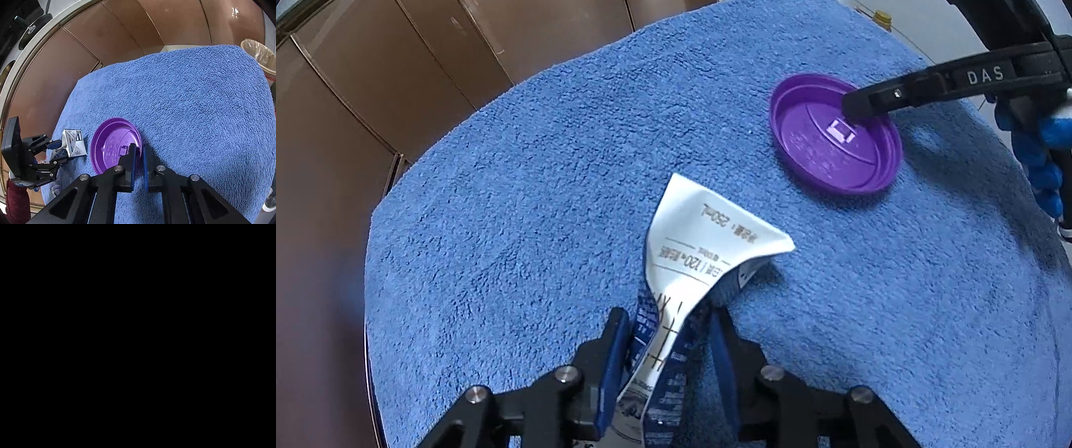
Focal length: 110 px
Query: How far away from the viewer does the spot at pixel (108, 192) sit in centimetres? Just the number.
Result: 5.1
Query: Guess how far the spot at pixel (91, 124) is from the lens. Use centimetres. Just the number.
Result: 21.2
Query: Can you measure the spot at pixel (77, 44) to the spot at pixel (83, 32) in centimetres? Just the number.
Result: 7.9
